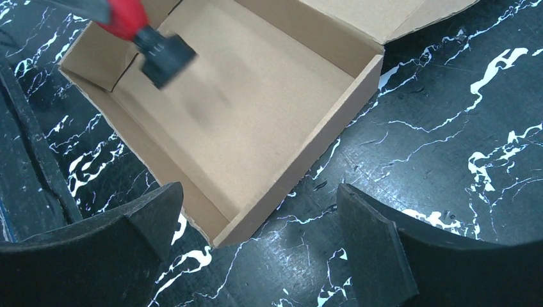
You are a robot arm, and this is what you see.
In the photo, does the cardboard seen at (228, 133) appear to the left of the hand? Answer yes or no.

Yes

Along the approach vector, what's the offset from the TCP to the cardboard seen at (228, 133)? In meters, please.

About 0.116 m, forward only.

